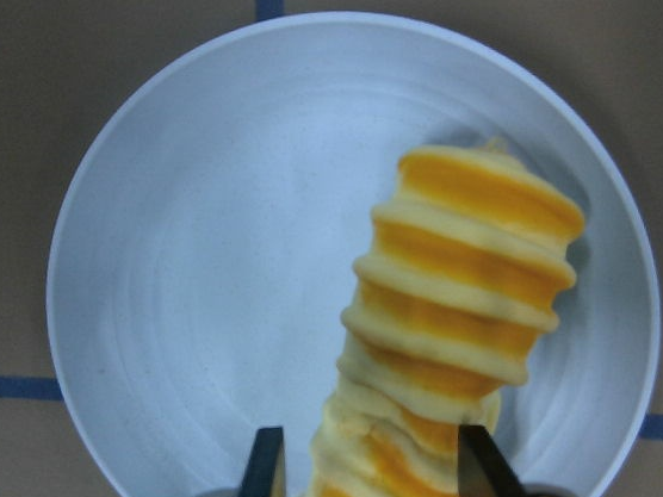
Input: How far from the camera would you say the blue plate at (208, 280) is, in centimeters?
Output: 20.9
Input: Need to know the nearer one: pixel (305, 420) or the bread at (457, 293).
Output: bread at (457, 293)
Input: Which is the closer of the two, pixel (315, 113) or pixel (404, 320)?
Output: pixel (404, 320)
